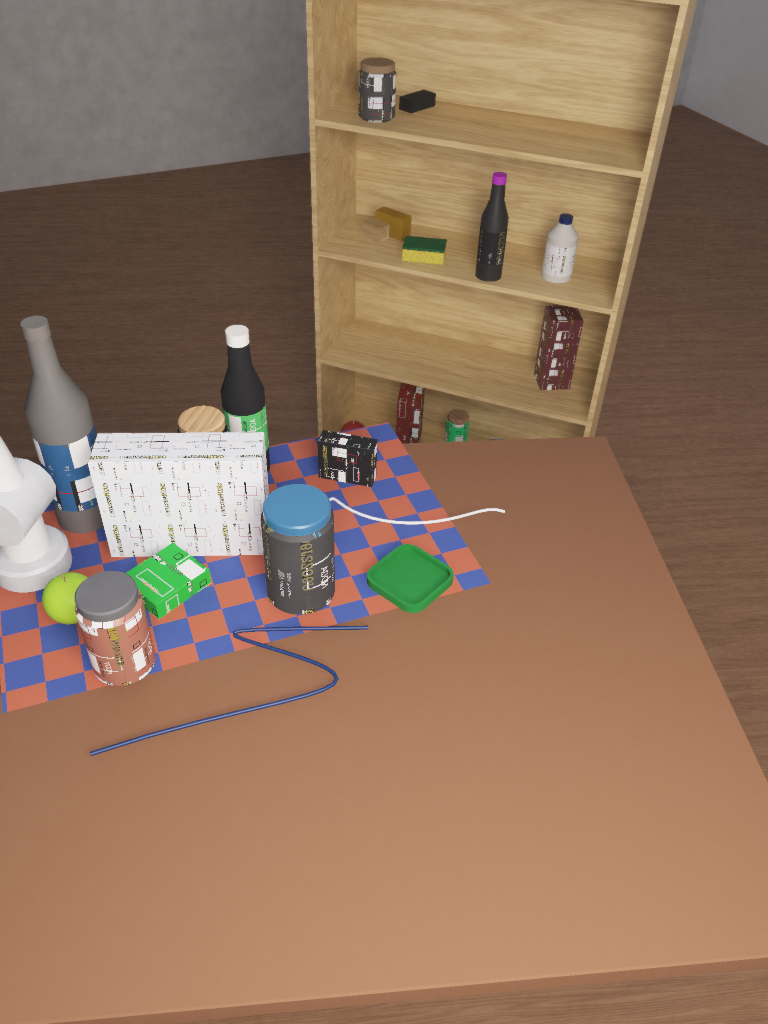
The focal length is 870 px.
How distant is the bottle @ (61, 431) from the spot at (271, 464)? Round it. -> About 0.33 m
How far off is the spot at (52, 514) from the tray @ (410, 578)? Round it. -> About 0.51 m
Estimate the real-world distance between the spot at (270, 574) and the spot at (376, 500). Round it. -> About 0.25 m
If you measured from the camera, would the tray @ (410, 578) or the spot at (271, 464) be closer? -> The tray @ (410, 578)
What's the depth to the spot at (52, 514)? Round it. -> About 1.21 m
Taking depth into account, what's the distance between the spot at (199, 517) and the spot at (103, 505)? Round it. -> About 0.12 m
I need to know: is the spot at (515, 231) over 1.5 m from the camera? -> Yes
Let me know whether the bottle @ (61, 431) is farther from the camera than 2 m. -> No
